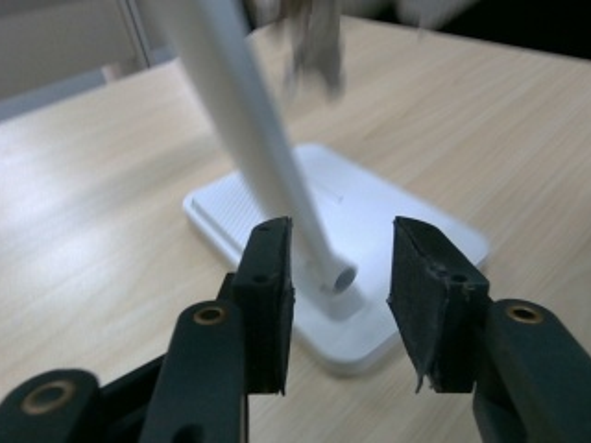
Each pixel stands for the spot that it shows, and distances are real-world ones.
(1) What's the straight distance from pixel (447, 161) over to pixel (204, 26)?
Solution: approximately 10.3in
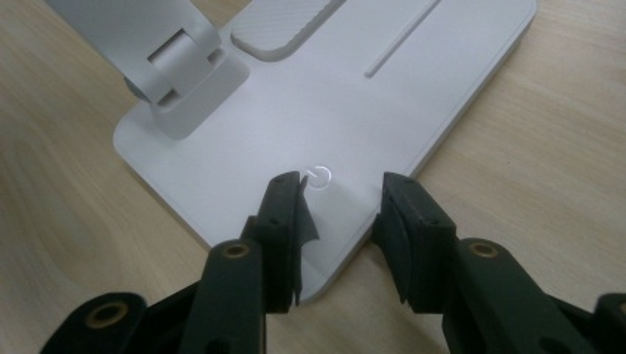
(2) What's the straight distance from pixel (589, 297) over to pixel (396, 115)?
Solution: approximately 3.4in
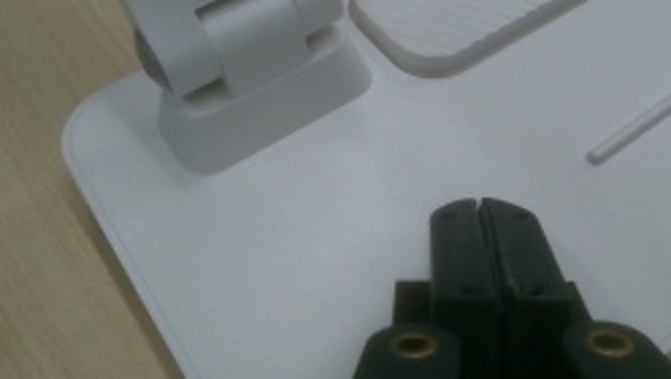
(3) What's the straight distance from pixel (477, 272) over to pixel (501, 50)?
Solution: approximately 3.1in
